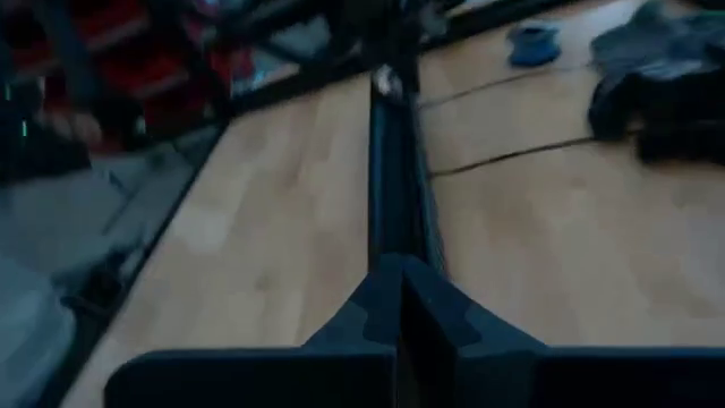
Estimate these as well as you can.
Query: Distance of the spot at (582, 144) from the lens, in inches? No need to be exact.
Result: 14 inches
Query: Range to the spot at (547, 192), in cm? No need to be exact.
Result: 33 centimetres
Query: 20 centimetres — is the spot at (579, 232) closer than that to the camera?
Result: No
